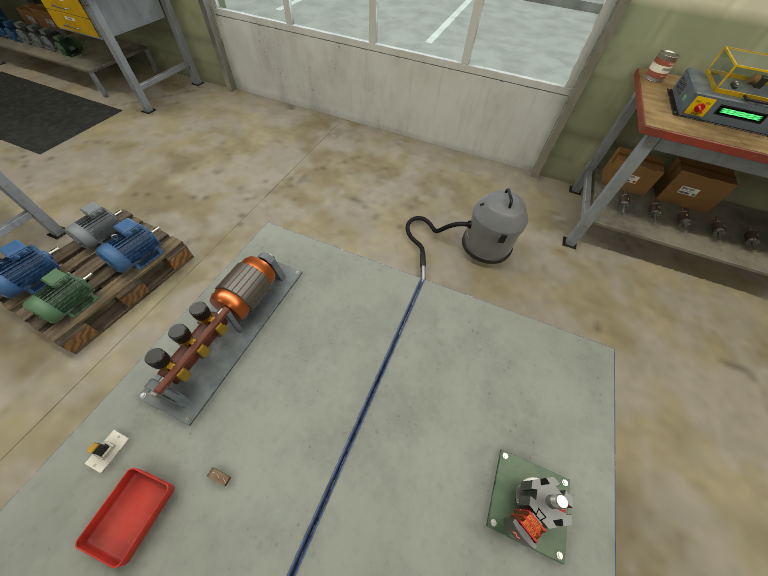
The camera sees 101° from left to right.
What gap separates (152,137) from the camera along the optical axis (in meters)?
2.851

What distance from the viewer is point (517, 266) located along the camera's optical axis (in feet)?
7.238

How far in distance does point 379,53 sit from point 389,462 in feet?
9.857

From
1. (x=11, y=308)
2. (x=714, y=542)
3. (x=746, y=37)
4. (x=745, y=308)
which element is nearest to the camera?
(x=714, y=542)

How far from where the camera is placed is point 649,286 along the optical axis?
2.165m

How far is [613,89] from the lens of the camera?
2185 millimetres

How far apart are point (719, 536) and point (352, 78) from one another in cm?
377.2

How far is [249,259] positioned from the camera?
941mm

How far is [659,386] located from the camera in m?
1.761

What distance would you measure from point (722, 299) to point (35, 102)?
6067mm

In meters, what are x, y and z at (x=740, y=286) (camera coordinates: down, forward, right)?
(-0.011, 2.207, 2.499)

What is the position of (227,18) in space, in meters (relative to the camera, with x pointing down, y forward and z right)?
(-2.477, 2.894, -1.438)

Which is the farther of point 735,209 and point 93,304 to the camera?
point 735,209

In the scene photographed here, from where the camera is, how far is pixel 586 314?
6.589 feet

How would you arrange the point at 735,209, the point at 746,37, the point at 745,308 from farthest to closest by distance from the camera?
the point at 735,209, the point at 745,308, the point at 746,37

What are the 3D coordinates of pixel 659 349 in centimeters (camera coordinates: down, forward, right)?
(37.0, 189.3, 165.6)

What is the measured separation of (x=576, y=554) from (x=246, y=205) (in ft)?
8.447

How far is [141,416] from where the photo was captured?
0.806 metres

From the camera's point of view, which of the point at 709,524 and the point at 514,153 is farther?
the point at 514,153

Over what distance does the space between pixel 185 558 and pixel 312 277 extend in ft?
2.474

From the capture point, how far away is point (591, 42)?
2.066 m

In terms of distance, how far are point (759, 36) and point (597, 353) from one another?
2.307 metres

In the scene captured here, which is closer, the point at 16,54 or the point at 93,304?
the point at 93,304
